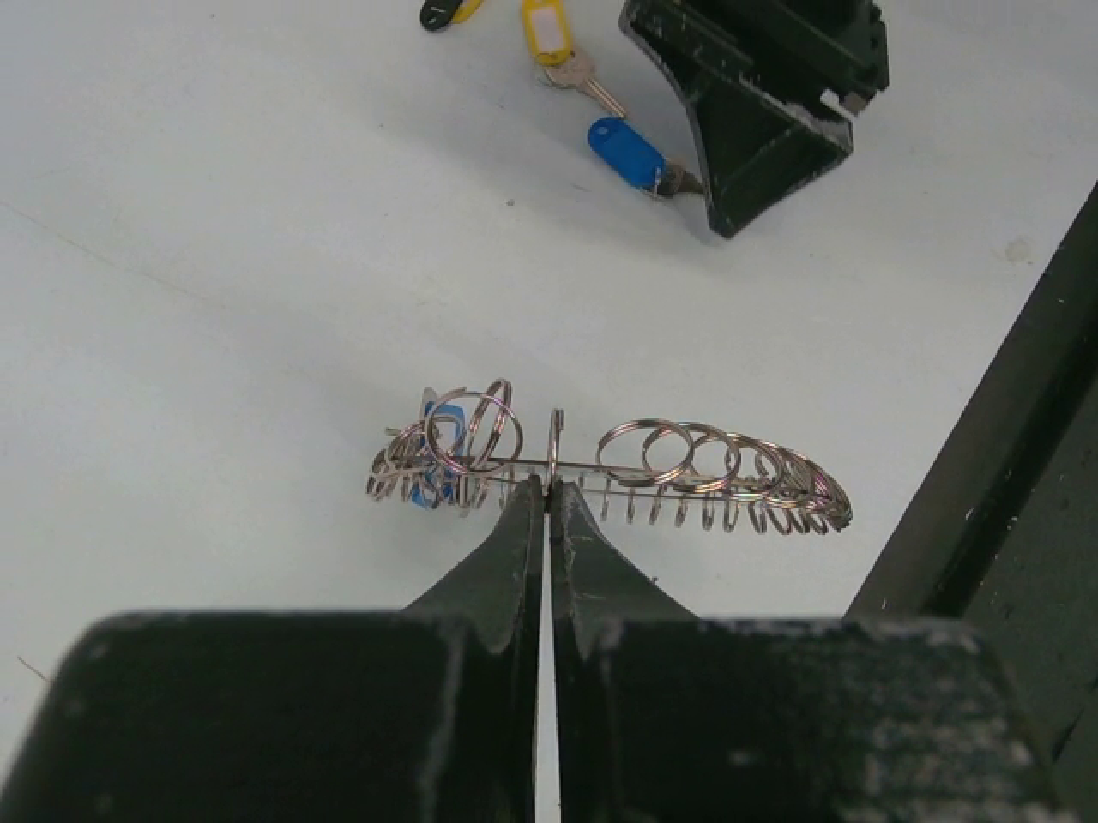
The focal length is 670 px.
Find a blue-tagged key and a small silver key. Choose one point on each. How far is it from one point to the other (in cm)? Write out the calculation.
Blue-tagged key: at (627, 153), depth ≈ 34.7 cm
Small silver key: at (573, 72), depth ≈ 36.0 cm
Difference in the image plane ≈ 5.6 cm
Depth difference = 36.0 − 34.7 = 1.3 cm
Distance = √(difference in the image plane² + depth difference²) = √(5.6² + 1.3²) = 5.7 cm
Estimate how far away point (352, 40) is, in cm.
37.6
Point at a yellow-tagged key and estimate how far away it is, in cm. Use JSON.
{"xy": [551, 38], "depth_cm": 36.2}
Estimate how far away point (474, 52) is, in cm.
36.9
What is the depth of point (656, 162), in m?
0.343
